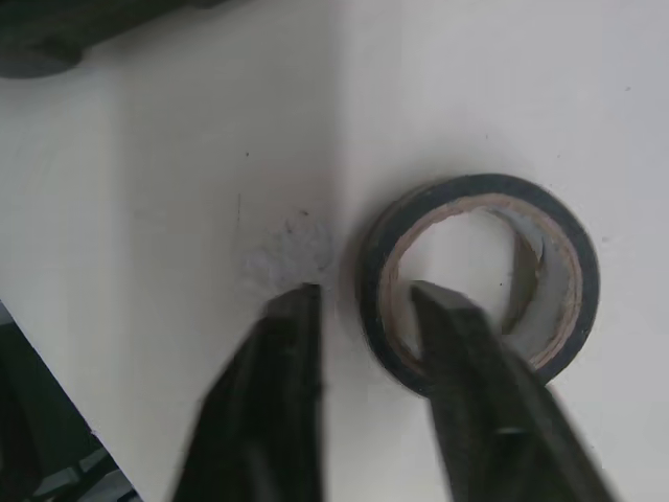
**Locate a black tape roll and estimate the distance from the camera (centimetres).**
(564, 241), 9.2 centimeters

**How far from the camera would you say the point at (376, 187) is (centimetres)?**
around 10.1 centimeters

